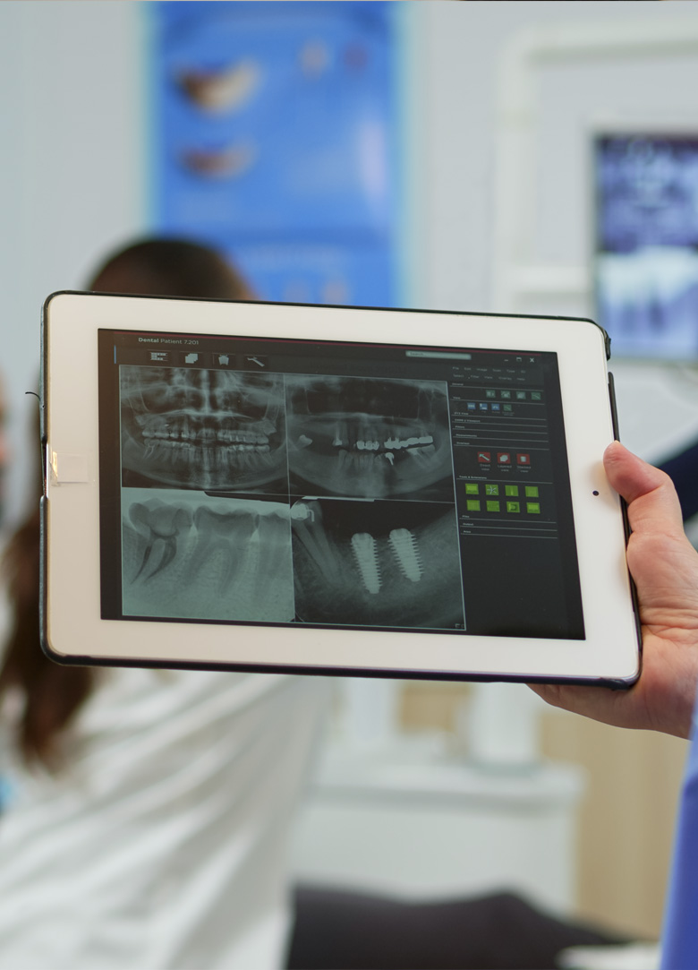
[INFO] true length of the tablet near x=333, y=491: 240 mm.
